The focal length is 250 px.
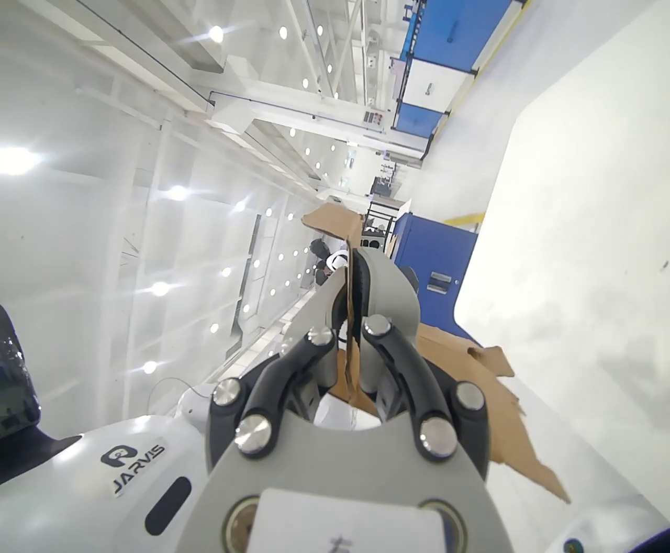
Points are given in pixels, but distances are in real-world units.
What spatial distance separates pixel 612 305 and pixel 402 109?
5.221 metres

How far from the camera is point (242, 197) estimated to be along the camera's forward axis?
522.7cm

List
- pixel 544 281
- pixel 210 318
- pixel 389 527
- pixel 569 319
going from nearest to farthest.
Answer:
pixel 389 527 → pixel 569 319 → pixel 544 281 → pixel 210 318

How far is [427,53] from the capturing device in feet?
12.045

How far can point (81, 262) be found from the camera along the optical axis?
2.701 m

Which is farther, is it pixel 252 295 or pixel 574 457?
pixel 252 295

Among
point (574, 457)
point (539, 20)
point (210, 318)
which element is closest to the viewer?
point (574, 457)

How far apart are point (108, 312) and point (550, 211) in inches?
176.46

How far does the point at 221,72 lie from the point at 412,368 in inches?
197.54

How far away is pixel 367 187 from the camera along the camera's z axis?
21.760 ft

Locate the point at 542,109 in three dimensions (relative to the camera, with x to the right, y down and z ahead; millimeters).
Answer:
(462, -357, 571)

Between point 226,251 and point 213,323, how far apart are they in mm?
1530

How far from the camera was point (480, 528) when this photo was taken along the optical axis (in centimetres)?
4.3

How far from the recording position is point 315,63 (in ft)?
17.068

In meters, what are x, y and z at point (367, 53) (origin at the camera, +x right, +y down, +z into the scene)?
(0.479, -4.525, 5.311)

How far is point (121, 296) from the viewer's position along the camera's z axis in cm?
321.4

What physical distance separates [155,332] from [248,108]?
3.961 meters

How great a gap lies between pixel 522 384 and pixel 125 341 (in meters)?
4.658

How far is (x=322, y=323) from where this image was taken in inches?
3.70

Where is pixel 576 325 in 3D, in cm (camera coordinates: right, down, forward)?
(31.2, 8.8, 32.9)

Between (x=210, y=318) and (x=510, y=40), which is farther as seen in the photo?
(x=210, y=318)

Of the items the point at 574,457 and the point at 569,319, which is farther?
the point at 569,319

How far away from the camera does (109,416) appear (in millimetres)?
3203
